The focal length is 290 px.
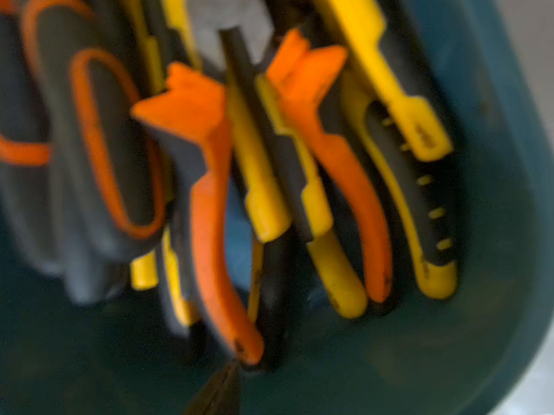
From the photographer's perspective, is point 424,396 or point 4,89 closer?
point 424,396

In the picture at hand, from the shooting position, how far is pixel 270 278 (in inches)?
4.38

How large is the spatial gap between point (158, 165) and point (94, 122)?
0.02m

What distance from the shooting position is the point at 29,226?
10.0 centimetres

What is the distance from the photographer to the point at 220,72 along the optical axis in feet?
0.32

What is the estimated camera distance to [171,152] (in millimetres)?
90

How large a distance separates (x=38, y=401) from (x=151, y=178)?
0.254 ft

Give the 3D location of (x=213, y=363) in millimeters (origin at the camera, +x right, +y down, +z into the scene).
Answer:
(-25, 59, 126)

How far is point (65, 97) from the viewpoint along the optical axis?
90 mm

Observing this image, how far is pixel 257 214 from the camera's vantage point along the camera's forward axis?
0.10m

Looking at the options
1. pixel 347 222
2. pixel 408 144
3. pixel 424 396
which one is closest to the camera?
pixel 424 396

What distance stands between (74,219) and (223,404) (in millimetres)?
64

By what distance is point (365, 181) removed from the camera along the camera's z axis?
10.0 centimetres

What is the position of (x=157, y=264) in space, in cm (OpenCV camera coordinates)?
(-4.2, 1.9, 11.6)

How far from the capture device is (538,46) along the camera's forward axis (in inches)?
4.04

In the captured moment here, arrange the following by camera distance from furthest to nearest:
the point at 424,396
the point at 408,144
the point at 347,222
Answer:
the point at 347,222, the point at 408,144, the point at 424,396

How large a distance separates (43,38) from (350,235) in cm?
11.1

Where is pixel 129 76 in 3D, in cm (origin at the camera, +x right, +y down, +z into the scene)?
(-4.4, -3.7, 9.9)

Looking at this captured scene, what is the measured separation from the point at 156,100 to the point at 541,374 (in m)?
0.18

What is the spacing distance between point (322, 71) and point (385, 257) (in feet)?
0.20

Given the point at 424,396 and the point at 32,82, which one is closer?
the point at 424,396

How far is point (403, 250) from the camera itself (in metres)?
0.11

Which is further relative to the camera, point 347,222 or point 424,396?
point 347,222
